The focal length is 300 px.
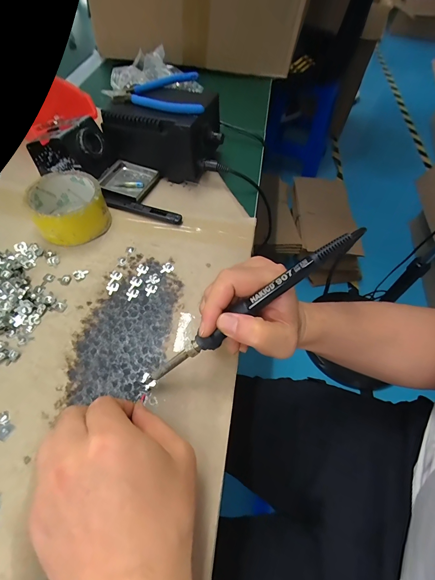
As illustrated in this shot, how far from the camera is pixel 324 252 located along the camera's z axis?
0.22 m

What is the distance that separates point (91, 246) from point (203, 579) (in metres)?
0.33

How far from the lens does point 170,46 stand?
656 mm

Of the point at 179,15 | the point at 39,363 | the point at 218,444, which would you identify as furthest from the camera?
the point at 179,15

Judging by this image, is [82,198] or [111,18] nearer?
[82,198]

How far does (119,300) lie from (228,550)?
40.5 centimetres

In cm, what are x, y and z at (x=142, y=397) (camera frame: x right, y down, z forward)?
(-6.8, 9.8, 26.9)

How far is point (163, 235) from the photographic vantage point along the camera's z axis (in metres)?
0.38

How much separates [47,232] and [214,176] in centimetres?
24.7

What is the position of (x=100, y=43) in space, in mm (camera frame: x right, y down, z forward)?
(-262, -550, 660)

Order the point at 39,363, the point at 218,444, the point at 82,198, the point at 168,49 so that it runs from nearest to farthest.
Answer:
the point at 218,444
the point at 39,363
the point at 82,198
the point at 168,49

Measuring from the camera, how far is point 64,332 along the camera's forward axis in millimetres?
301

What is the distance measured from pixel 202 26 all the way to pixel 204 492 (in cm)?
79.8

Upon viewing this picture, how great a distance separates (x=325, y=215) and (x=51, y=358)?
4.213ft

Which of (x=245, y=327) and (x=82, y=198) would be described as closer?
(x=245, y=327)

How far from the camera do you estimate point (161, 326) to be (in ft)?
1.02

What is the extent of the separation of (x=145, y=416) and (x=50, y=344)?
13.4cm

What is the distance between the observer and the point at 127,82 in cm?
56.2

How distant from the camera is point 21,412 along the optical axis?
0.839 feet

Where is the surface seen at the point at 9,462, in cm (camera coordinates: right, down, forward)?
(-16.5, 13.6, 23.5)

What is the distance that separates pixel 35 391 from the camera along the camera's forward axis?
0.27m

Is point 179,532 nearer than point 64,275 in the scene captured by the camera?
Yes

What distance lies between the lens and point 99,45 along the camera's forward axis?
2.181ft
